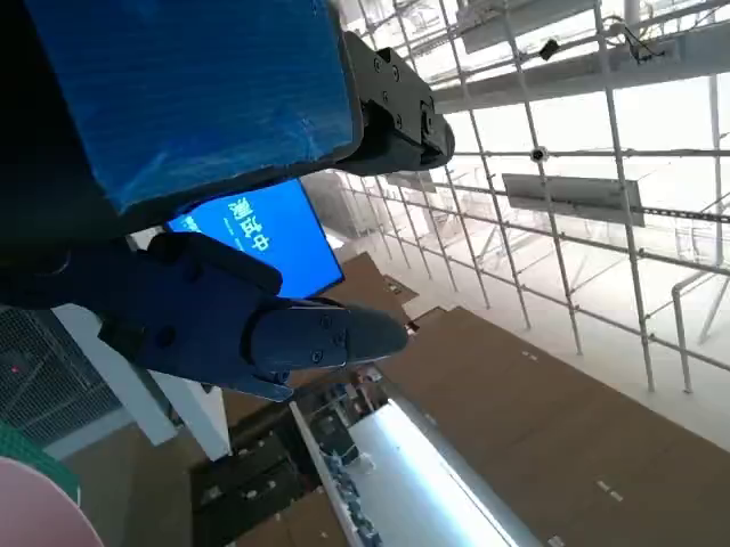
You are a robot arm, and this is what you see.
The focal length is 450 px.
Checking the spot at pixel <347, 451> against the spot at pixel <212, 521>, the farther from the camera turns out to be the spot at pixel <347, 451>.
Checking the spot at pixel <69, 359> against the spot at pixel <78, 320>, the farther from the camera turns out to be the spot at pixel <69, 359>.
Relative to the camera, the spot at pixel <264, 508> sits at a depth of 2.5 meters.
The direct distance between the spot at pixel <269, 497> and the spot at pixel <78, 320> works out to 2.0 meters.
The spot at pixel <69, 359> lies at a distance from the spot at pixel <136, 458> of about 1.4 meters.
